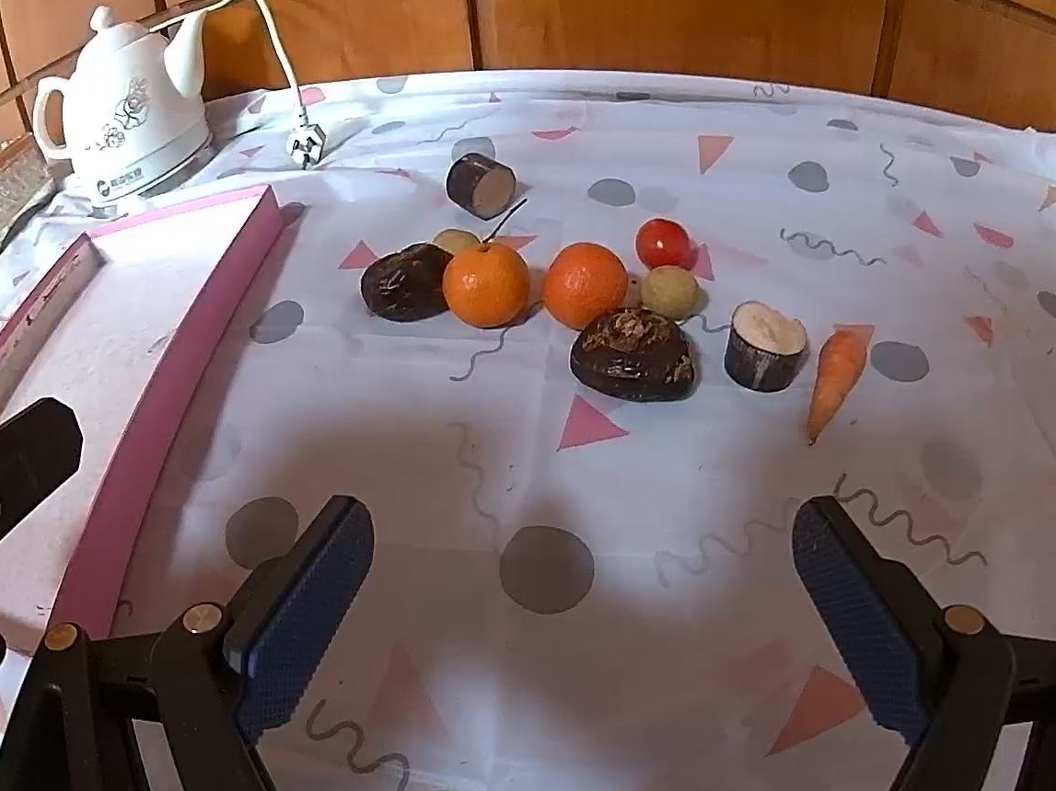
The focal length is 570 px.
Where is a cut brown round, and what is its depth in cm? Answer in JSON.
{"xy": [765, 345], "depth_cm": 21.8}
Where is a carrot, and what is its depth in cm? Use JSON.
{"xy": [841, 357], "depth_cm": 22.2}
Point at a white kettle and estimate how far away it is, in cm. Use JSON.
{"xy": [131, 96], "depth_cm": 33.9}
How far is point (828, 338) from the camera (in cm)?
25.3
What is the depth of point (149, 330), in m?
0.250
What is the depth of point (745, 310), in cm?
23.2
